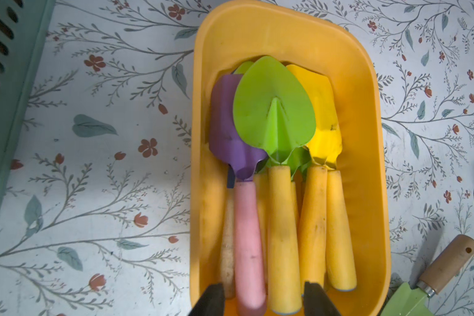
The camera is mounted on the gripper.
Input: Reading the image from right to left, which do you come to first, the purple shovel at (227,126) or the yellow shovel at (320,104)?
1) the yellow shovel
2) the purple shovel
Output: 1
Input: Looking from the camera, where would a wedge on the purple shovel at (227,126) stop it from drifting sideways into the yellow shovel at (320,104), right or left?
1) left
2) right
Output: 2
